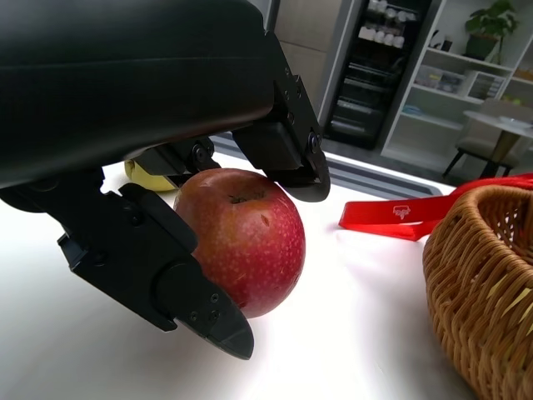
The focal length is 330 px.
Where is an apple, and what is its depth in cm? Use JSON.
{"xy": [242, 240], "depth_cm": 12.4}
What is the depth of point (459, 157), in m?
3.29
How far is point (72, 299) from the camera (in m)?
0.18
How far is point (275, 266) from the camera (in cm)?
13.0
